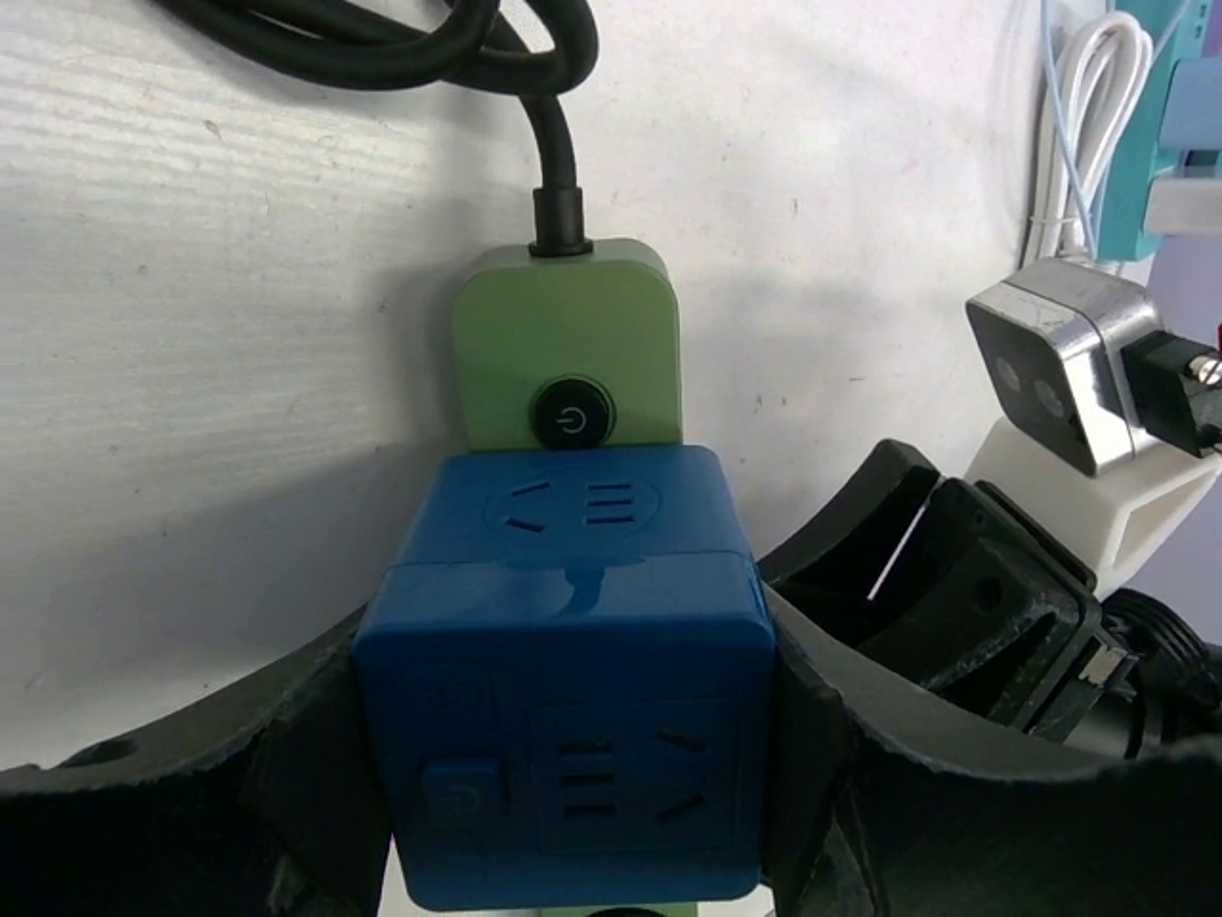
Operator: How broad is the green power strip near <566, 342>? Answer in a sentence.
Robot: For the green power strip near <566, 342>, the width is 4.5cm.
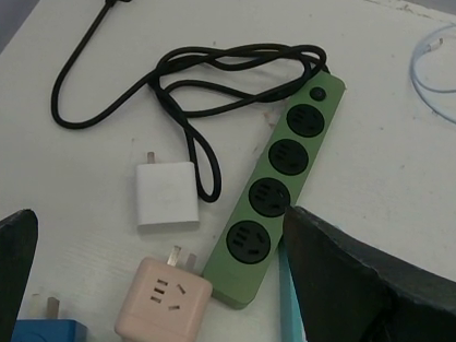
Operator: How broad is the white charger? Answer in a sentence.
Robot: For the white charger, the width is 5.2cm.
